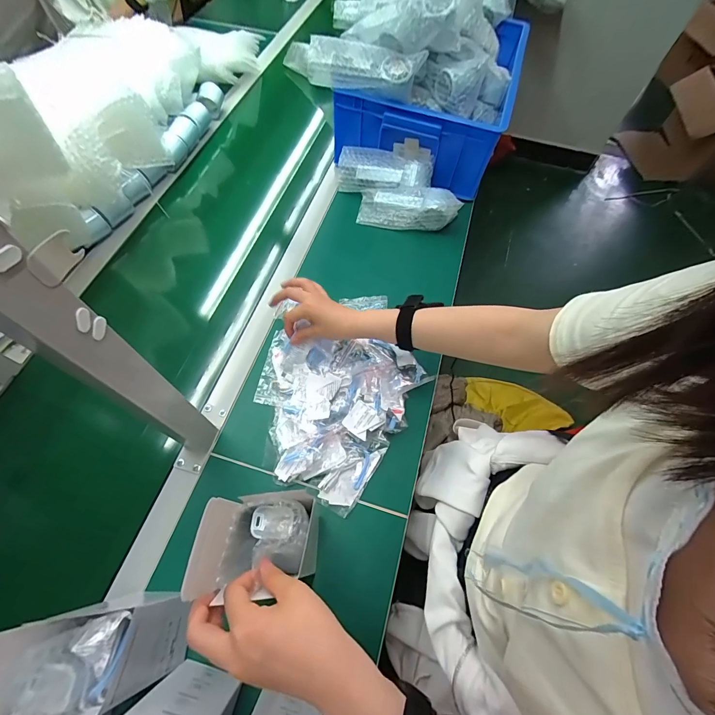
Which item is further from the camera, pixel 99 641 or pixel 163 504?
pixel 163 504

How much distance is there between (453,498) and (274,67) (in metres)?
1.213

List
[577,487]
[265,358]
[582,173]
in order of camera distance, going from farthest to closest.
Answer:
[582,173], [265,358], [577,487]

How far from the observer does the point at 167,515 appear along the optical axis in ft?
1.621

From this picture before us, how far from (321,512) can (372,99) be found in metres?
0.725

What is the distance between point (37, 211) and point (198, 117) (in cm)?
45.3

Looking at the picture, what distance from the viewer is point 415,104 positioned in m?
0.687

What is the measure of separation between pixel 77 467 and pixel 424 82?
1.088 metres

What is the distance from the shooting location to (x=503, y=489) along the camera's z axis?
0.418 meters

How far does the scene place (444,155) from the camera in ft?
2.380

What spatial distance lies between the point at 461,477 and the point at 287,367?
293 millimetres

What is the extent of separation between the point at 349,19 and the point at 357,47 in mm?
680

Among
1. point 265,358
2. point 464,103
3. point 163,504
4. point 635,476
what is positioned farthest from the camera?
point 464,103

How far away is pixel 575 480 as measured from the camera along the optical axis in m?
0.242

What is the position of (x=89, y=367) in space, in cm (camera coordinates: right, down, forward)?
(-20.1, 0.8, 26.8)

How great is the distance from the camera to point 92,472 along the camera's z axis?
0.816m

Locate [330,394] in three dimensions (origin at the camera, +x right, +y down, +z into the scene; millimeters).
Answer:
(-40, 55, 527)

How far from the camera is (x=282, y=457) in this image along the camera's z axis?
49.8 cm

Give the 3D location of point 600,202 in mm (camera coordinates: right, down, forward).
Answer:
(1265, -807, 1857)

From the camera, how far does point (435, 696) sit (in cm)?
44.4

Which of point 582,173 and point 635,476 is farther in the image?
point 582,173

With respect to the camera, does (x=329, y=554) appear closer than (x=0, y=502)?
Yes

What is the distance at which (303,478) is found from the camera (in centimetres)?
50.5
